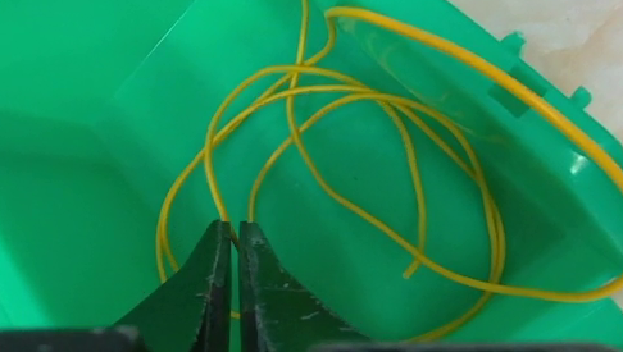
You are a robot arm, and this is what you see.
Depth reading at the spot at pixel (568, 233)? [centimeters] 15.3 cm.
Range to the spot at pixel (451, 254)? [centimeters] 17.2 cm.
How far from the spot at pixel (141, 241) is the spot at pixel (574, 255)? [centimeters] 12.8 cm.
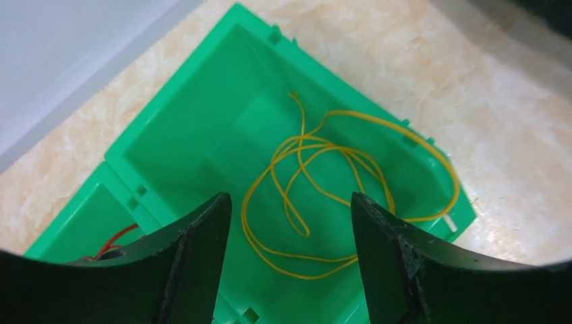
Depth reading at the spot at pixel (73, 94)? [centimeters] 30.0 cm.
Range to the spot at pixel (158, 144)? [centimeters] 18.5 cm.
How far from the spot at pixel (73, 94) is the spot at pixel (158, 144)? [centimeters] 19.3 cm.
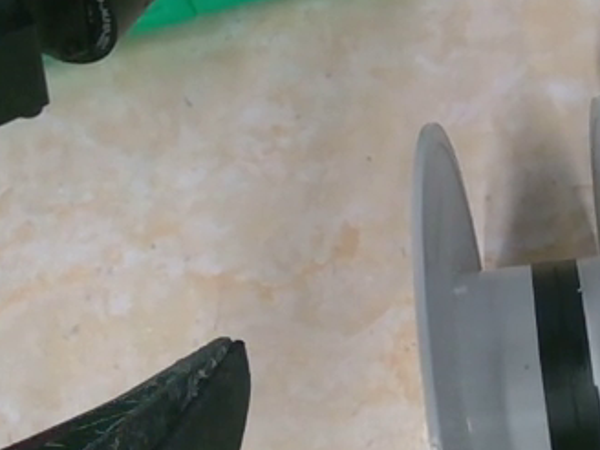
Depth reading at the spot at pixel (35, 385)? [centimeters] 48.1 cm.
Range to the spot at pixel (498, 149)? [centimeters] 41.5 cm.
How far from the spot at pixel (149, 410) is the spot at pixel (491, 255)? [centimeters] 32.2 cm.
